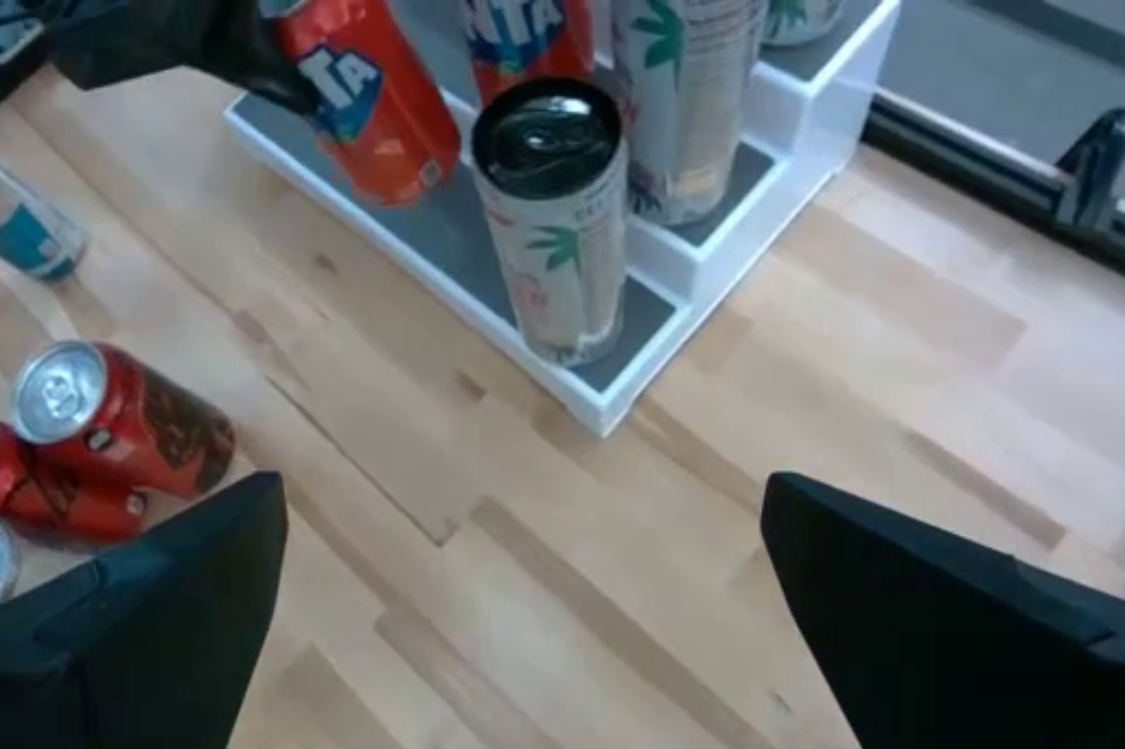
What's the distance to the white can at x=550, y=141 from the camera position? Answer: 255 mm
gripper aperture needed for the white can at x=550, y=141? Answer: 53 mm
